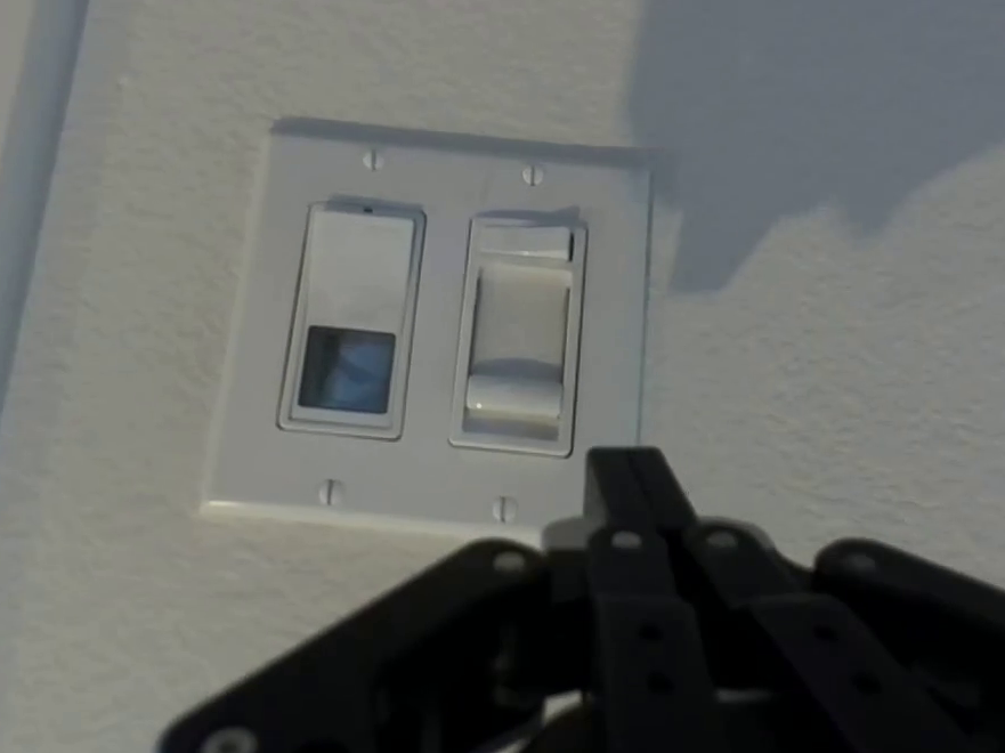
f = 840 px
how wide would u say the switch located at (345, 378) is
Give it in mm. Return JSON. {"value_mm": 32}
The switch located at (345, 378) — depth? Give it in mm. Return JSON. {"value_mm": 224}
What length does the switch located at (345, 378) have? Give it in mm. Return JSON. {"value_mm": 64}
